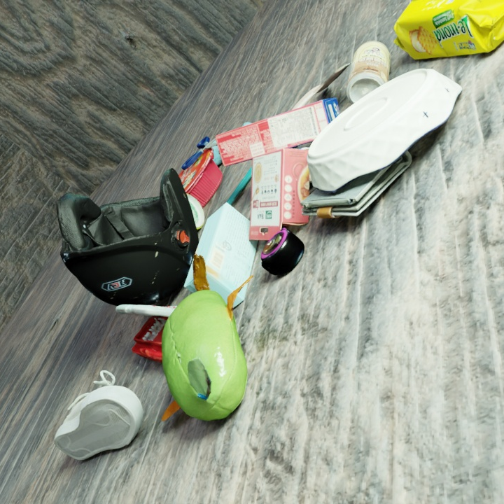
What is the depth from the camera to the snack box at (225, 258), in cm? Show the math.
Edge pixels: (236, 209), (211, 290)
Real span parallel to the image plane ≈ 12.7 cm
Span in the image = √((236 - 211)² + (290 - 209)²) = 85 px
Focal length ≈ 640 px
Distance from the camera = focal length · real span / span in the image = 640 · 12.7 / 85 = 95.6 cm
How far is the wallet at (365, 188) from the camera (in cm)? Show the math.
Edge pixels: (302, 209), (411, 164)
Real span parallel to the image plane ≈ 14.5 cm
Span in the image = √((411 - 302)² + (209 - 164)²) = 118 px
Distance from the camera = focal length · real span / span in the image = 640 · 14.5 / 118 = 78.6 cm
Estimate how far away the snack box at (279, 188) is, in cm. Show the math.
Edge pixels: (270, 152), (268, 239)
Real span parallel to the image plane ≈ 12.6 cm
Span in the image = √((270 - 268)² + (239 - 152)²) = 87 px
Distance from the camera = focal length · real span / span in the image = 640 · 12.6 / 87 = 92.7 cm
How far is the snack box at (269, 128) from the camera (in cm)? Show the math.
Edge pixels: (219, 153), (339, 113)
Real span parallel to the image plane ≈ 20.3 cm
Span in the image = √((339 - 219)² + (153 - 113)²) = 126 px
Distance from the camera = focal length · real span / span in the image = 640 · 20.3 / 126 = 103.1 cm
